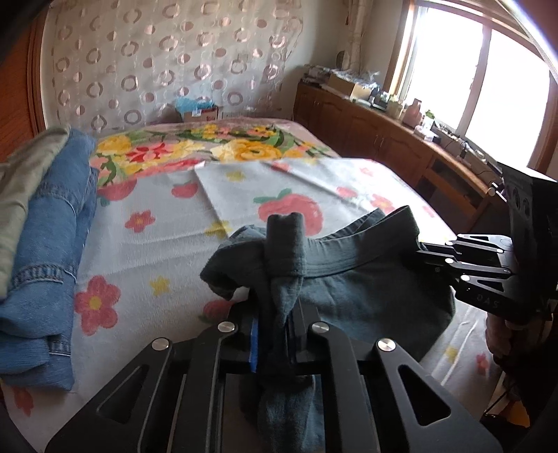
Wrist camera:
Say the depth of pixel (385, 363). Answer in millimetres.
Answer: 55
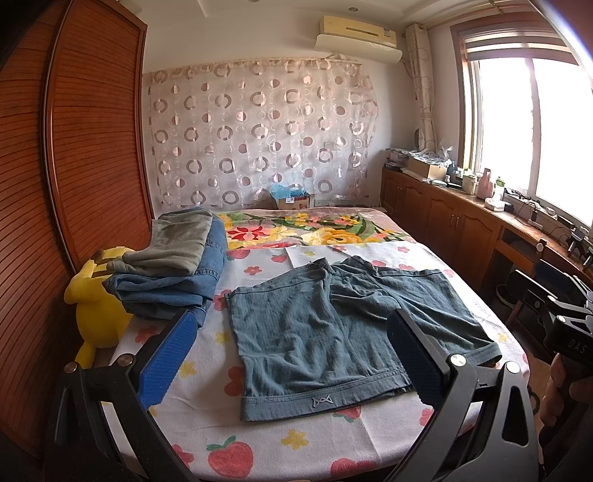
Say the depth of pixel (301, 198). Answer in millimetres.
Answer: 1952
